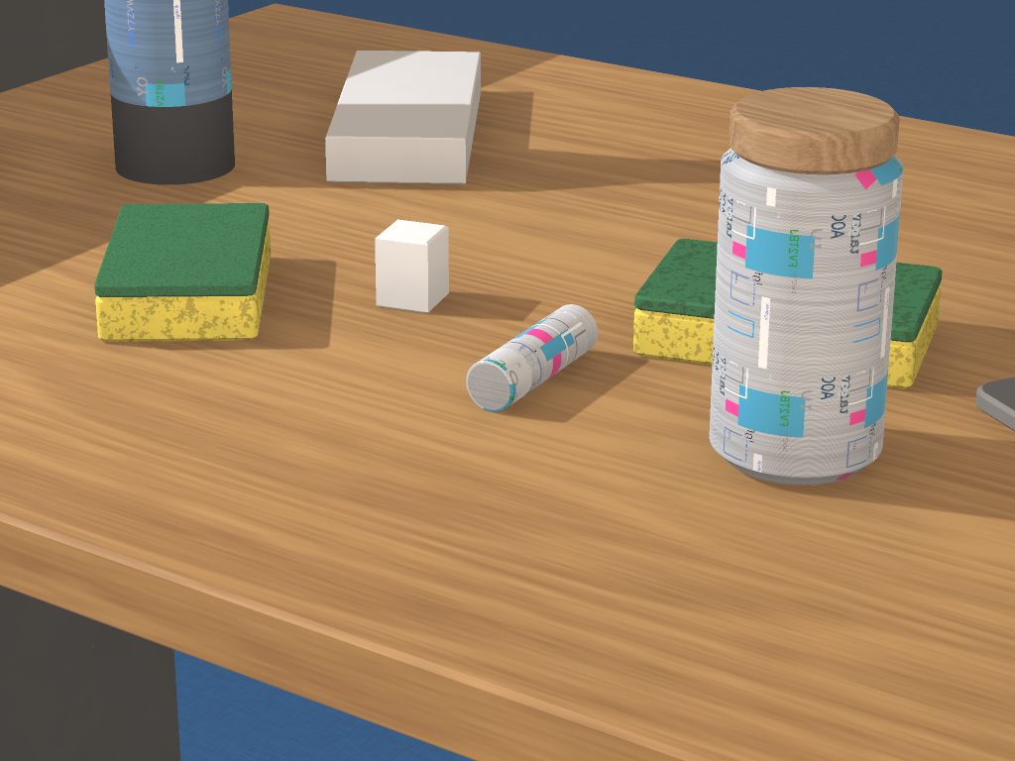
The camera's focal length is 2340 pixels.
<question>Guess the length of the jar. Report lengths in cm.</question>
<answer>14.2</answer>
<question>How wide is the battery where the fingers would close on it in cm?</question>
<answer>2.0</answer>
<question>I'm curious how wide the block at pixel (411, 266) is. Report lengths in cm.</question>
<answer>3.2</answer>
<question>is the jar thinner than 3cm across
Reply YES or NO.</question>
<answer>NO</answer>
